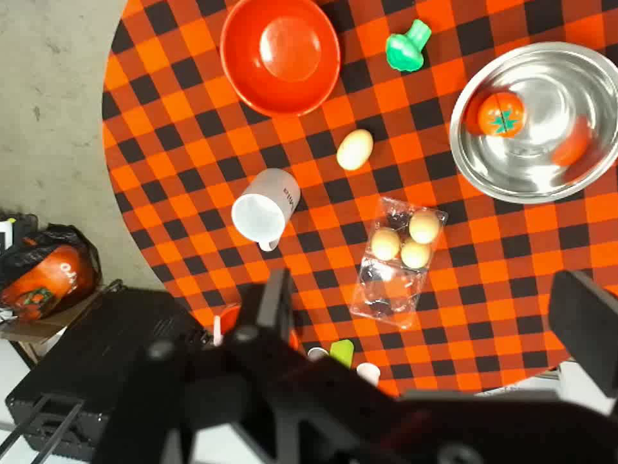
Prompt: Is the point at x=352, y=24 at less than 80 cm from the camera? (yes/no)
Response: yes

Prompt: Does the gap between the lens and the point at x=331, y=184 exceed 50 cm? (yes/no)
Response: yes

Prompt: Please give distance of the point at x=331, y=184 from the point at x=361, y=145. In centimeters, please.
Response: 11 cm

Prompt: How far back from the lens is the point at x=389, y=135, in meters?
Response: 0.68 m

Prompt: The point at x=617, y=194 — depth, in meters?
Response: 0.64 m

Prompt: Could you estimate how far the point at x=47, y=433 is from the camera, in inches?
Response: 65 in

